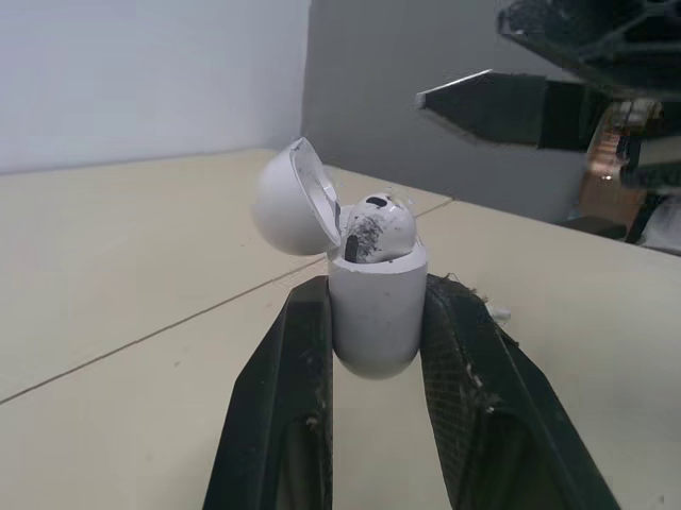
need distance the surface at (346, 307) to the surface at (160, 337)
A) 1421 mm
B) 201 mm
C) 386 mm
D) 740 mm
B) 201 mm

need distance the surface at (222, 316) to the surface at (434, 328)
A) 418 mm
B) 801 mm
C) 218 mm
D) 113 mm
C) 218 mm

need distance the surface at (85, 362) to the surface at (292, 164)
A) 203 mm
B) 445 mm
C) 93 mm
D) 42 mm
A) 203 mm

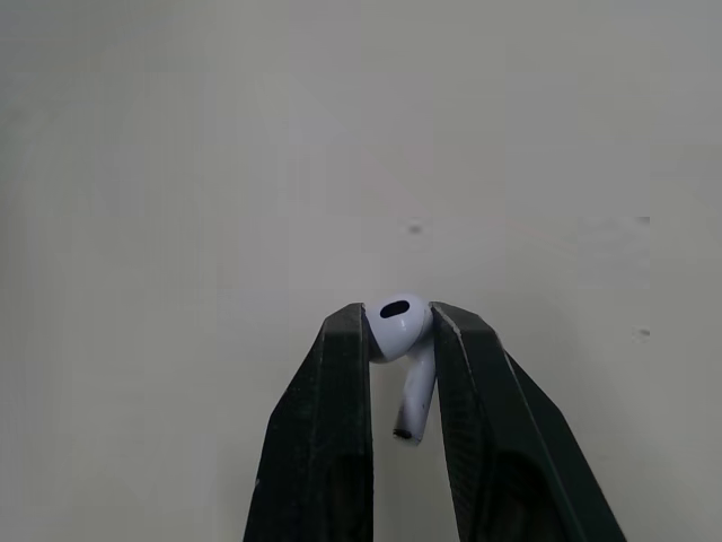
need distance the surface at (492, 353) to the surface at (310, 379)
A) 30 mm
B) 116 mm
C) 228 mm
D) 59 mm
A) 30 mm

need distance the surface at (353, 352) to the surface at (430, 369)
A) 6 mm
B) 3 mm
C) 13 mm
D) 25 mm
D) 25 mm

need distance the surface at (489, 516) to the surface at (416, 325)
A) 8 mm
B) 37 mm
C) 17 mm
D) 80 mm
B) 37 mm

